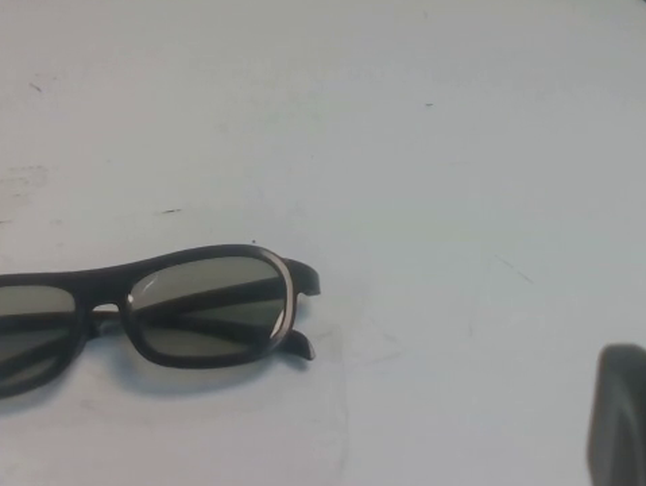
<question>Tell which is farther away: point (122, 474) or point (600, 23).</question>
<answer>It's point (600, 23).</answer>
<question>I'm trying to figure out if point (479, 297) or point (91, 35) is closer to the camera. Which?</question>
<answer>Pretty sure it's point (479, 297).</answer>
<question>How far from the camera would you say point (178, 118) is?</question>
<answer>I'd say 43.0 cm.</answer>
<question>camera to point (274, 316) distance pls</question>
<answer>The camera is 29.2 cm from point (274, 316).</answer>
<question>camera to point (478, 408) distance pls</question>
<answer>The camera is 27.5 cm from point (478, 408).</answer>
